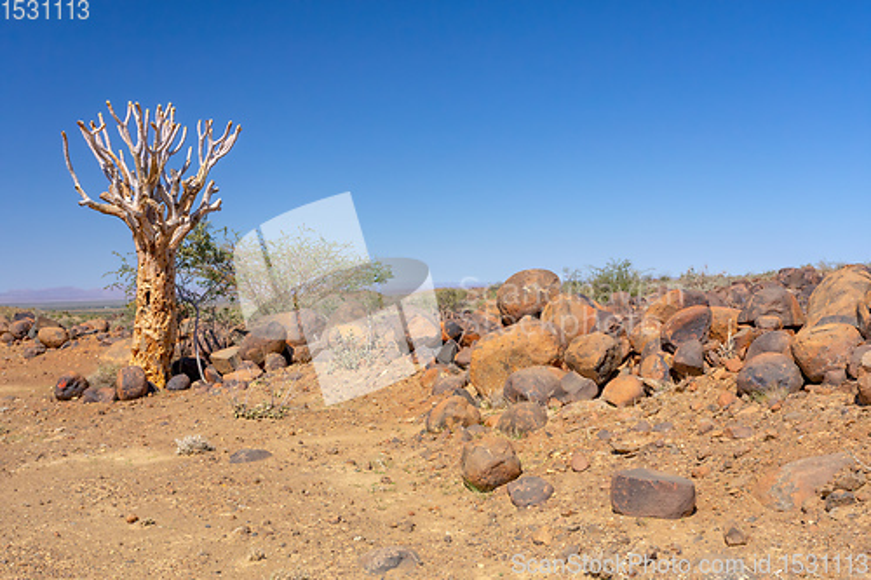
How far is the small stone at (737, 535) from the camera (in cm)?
421.1
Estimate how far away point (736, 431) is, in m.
5.717
